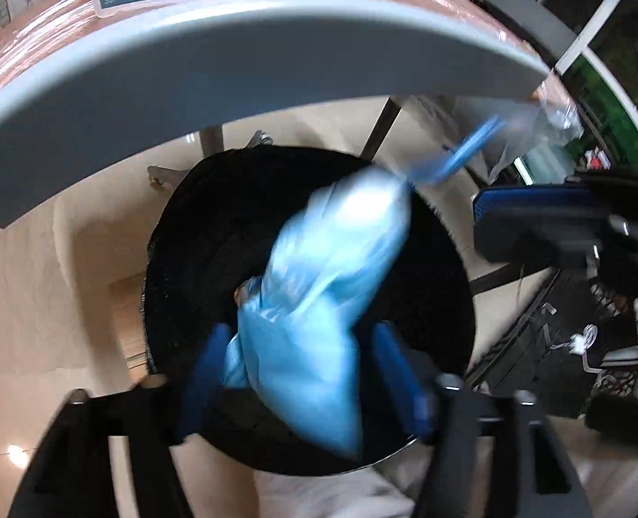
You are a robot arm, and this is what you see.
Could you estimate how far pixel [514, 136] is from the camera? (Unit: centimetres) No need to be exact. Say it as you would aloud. Thirty-five centimetres.
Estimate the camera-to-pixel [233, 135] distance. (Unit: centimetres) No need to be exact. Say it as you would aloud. Ninety-six centimetres.
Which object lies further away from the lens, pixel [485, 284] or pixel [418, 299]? Pixel [485, 284].
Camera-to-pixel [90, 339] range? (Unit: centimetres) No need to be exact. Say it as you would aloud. Sixty-three centimetres.
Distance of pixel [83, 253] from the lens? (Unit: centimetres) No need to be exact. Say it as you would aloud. Seventy centimetres.
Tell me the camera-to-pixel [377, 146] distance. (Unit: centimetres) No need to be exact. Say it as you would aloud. Ninety-two centimetres.
